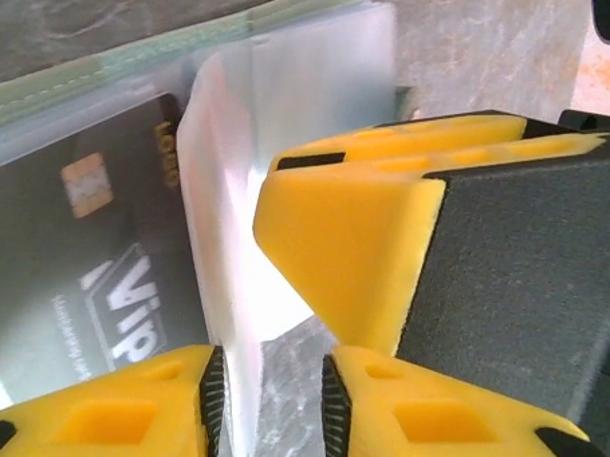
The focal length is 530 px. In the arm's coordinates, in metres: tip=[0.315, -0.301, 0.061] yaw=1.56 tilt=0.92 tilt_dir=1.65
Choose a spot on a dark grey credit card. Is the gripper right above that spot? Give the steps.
Dark grey credit card: at (46, 253)
Spot straight below the gripper: (109, 281)
Error right in the image ≈ -0.013 m
Error up in the image ≈ 0.013 m
Image right, in the arm's axes = (cos(yaw), sin(yaw)) = (cos(1.56), sin(1.56)) = (0.011, 1.000)
Image up, in the arm's axes = (-sin(yaw), cos(yaw)) = (-1.000, 0.011)
Move = error right * image right + error up * image up = -0.013 * (0.011, 1.000) + 0.013 * (-1.000, 0.011) = (-0.013, -0.013) m
Target = tip + move = (0.315, -0.301) + (-0.013, -0.013) = (0.302, -0.314) m
Length of the move = sqrt((-0.013)^2 + (-0.013)^2) = 0.018 m
Lined up (within 0.02 m)? 0.018 < 0.02, so yes
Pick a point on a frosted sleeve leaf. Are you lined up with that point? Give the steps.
Frosted sleeve leaf: at (225, 186)
Spot straight below the gripper: (109, 281)
Error right in the image ≈ 0.034 m
Error up in the image ≈ 0.013 m
Image right, in the arm's axes = (cos(yaw), sin(yaw)) = (cos(1.56), sin(1.56)) = (0.011, 1.000)
Image up, in the arm's axes = (-sin(yaw), cos(yaw)) = (-1.000, 0.011)
Move = error right * image right + error up * image up = 0.034 * (0.011, 1.000) + 0.013 * (-1.000, 0.011) = (-0.013, 0.034) m
Target = tip + move = (0.315, -0.301) + (-0.013, 0.034) = (0.302, -0.267) m
Length of the move = sqrt((-0.013)^2 + 0.034^2) = 0.036 m
Lined up (within 0.02 m)? 0.036 >= 0.02, so no
